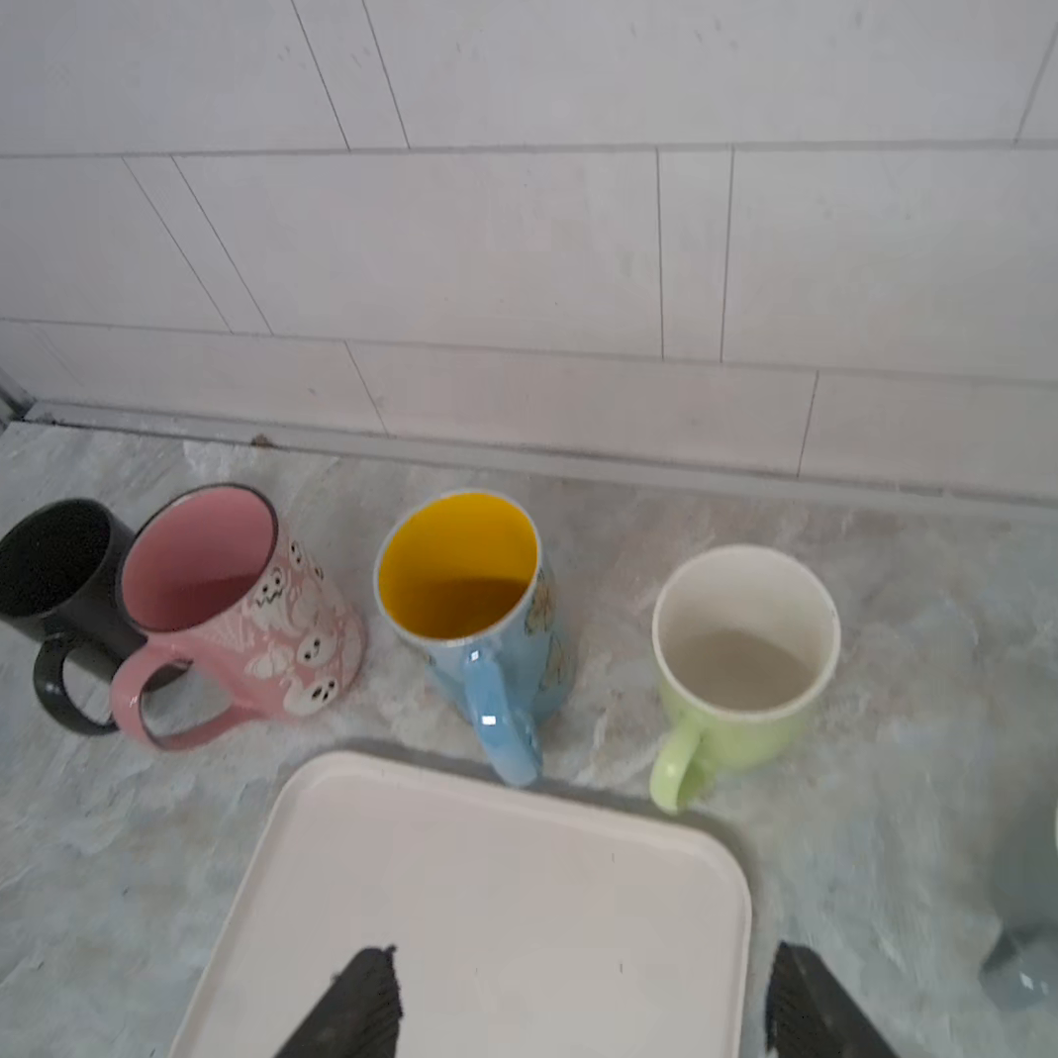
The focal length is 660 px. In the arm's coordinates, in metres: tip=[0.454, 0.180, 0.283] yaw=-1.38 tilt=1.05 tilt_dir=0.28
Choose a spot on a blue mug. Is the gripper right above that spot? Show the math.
Blue mug: at (466, 587)
Where the gripper would land: (660, 1043)
Offset right in the picture ~ -0.089 m
Offset up in the picture ~ 0.202 m
Picture right, in the arm's axes = (cos(yaw), sin(yaw)) = (cos(-1.38), sin(-1.38)) = (0.190, -0.982)
Picture up, in the arm's axes = (-sin(yaw), cos(yaw)) = (0.982, 0.190)
Move = offset right * picture right + offset up * picture up = -0.089 * (0.190, -0.982) + 0.202 * (0.982, 0.190) = (0.181, 0.126) m
New position = tip + move = (0.454, 0.180) + (0.181, 0.126) = (0.635, 0.306) m
Length of the move = sqrt(0.181**2 + 0.126**2) = 0.221 m
Lined up (within 0.02 m)? 0.221 >= 0.02, so no
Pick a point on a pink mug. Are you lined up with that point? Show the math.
Pink mug: at (202, 553)
Where the gripper would land: (660, 1043)
Offset right in the picture ~ -0.237 m
Offset up in the picture ~ 0.222 m
Picture right, in the arm's axes = (cos(yaw), sin(yaw)) = (cos(-1.38), sin(-1.38)) = (0.190, -0.982)
Picture up, in the arm's axes = (-sin(yaw), cos(yaw)) = (0.982, 0.190)
Move = offset right * picture right + offset up * picture up = -0.237 * (0.190, -0.982) + 0.222 * (0.982, 0.190) = (0.173, 0.275) m
New position = tip + move = (0.454, 0.180) + (0.173, 0.275) = (0.627, 0.455) m
Length of the move = sqrt(0.173**2 + 0.275**2) = 0.325 m
Lined up (within 0.02 m)? 0.325 >= 0.02, so no
